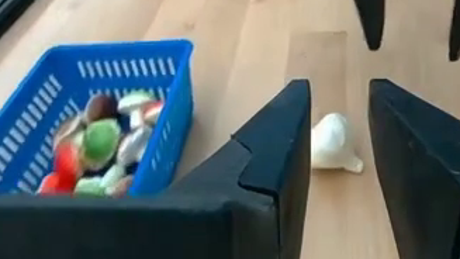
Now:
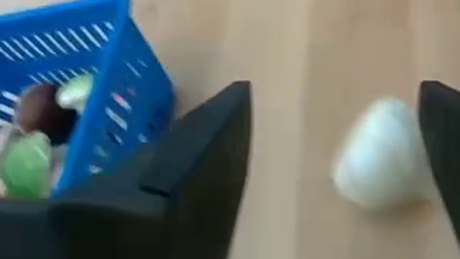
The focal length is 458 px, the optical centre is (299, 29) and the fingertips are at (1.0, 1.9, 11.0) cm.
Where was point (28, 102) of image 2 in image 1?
[96, 103]
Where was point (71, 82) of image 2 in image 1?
[126, 95]
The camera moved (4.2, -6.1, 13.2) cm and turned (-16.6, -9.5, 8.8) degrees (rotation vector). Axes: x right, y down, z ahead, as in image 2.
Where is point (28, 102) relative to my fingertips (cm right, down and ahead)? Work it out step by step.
Match in image 1: (96, 103)
Lens distortion: small
Without the rotation = (96, 103) rotated by (16.6, 9.5, -8.8) degrees = (186, -8)
Parallax in x = 186 - 28 = 158 px
Pixels from centre = 186 - 299 = -113 px
Depth = (focal length × move right - pixels from centre × move ahead) / parallax = (458 × 4.2 - (-113) × 13.2) / 158 = (1923.6 - (-1491.6)) / 158 = 3415.2 / 158 = 21.6 cm
Right of the camera = (x - centre x) × depth / focal length = (28 - 299) × 21.6 / 458 = -12.8 cm
Down from the camera = (y - centre y) × depth / focal length = (102 - 29) × 21.6 / 458 = 3.4 cm
Offset = (right, down, depth) - fingertips = (-12.8, 3.4, 21.6) - (1.0, 1.9, 11.0) = (-13.8, 1.5, 10.6) cm
Between the fingers? no
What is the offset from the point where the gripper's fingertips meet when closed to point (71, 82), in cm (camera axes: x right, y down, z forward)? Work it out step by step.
Match in image 1: (126, 95)
Lens distortion: small
Without the rotation = (126, 95) rotated by (16.6, 9.5, -8.8) degrees = (211, -20)
Parallax in x = 211 - 71 = 140 px
Pixels from centre = 211 - 299 = -88 px
Depth = (focal length × move right - pixels from centre × move ahead) / parallax = (458 × 4.2 - (-88) × 13.2) / 140 = (1923.6 - (-1161.6)) / 140 = 3085.2 / 140 = 22.0 cm
Right of the camera = (x - centre x) × depth / focal length = (71 - 299) × 22.0 / 458 = -11.0 cm
Down from the camera = (y - centre y) × depth / focal length = (82 - 29) × 22.0 / 458 = 2.5 cm
Offset = (right, down, depth) - fingertips = (-11.0, 2.5, 22.0) - (1.0, 1.9, 11.0) = (-12.0, 0.6, 11.0) cm
Between the fingers? no
